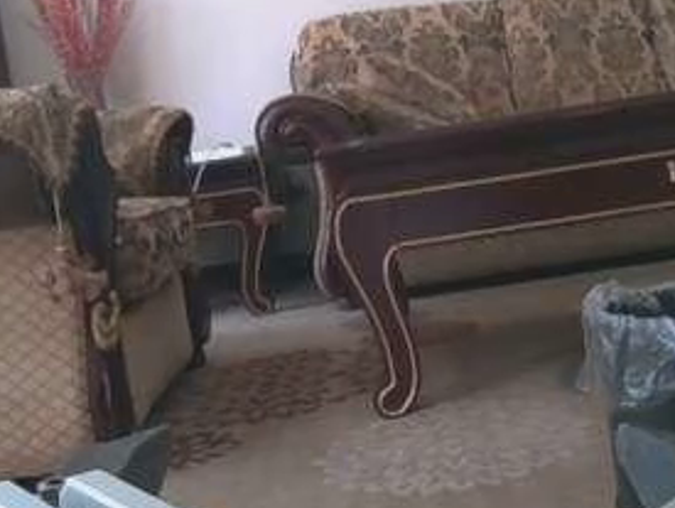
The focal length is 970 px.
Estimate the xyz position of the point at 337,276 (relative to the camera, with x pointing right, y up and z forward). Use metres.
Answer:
(0.001, -0.063, 2.787)

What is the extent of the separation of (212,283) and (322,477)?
2.12 m

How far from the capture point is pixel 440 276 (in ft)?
9.51

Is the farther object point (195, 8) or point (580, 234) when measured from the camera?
point (195, 8)

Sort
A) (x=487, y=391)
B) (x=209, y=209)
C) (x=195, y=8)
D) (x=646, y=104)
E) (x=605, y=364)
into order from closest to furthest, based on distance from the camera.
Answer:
(x=605, y=364) → (x=646, y=104) → (x=487, y=391) → (x=209, y=209) → (x=195, y=8)

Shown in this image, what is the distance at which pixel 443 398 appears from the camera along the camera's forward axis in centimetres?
183.7

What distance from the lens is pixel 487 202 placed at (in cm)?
172.6

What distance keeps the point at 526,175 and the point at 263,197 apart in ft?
4.53

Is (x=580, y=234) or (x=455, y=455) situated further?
(x=580, y=234)

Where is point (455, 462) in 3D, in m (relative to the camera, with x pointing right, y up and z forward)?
(0.182, -0.320, 1.496)

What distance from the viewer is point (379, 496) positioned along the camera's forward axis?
140.5 centimetres

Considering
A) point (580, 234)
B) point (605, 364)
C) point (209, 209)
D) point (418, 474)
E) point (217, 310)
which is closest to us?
point (605, 364)

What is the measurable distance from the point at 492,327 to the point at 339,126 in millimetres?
793

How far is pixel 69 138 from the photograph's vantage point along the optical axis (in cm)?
146.2

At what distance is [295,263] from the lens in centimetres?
364.0

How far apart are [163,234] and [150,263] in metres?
0.10

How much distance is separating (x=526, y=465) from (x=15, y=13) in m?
3.04

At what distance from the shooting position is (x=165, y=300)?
2146mm

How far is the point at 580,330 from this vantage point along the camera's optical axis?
219.2 cm

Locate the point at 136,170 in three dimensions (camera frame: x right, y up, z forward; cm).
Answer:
(-46.6, 19.4, 224.5)

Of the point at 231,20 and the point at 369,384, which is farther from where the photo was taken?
the point at 231,20

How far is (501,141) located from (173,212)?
28.25 inches

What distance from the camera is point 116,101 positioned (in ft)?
12.11
